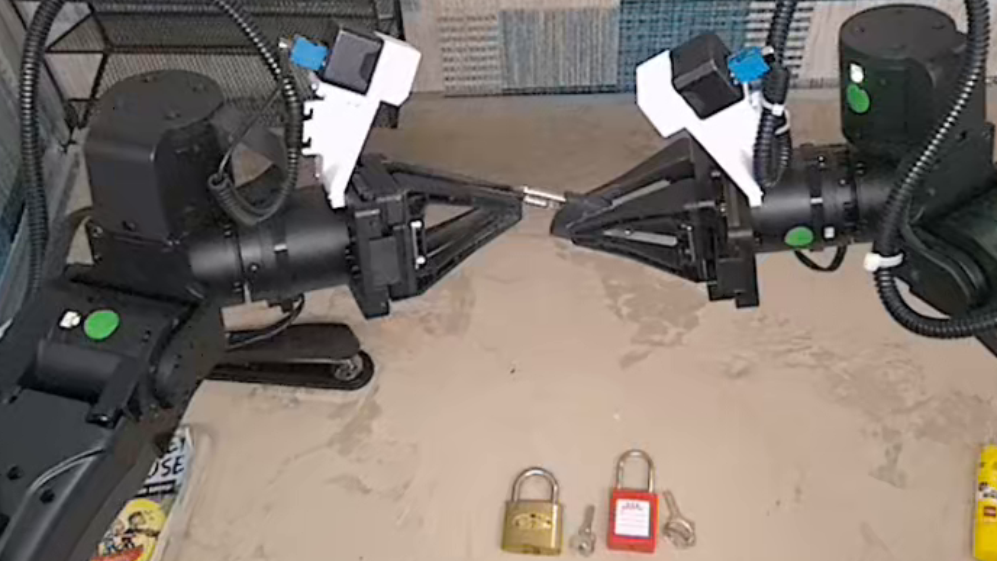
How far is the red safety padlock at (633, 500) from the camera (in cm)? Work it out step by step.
Physical size ~ 9.3 cm
Edges: (633, 445), (633, 554)
Size in the image = 554 - 445 = 109 px
Focal length ~ 1100 px
Depth = focal length * physical size / size in the image = 1100 * 9.3 / 109 = 93.9 cm
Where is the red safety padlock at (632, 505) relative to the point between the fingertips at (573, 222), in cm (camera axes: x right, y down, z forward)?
5.6, 23.6, 27.1
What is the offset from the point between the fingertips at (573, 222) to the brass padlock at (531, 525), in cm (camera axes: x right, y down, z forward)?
-2.8, 25.2, 26.8
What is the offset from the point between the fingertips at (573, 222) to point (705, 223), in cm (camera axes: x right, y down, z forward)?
7.0, 0.0, -4.4
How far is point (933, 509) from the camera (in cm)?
93.2
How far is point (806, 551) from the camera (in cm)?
90.7
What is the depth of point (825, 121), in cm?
123.0
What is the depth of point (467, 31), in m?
1.21
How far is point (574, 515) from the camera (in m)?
0.92
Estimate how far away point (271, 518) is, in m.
0.93
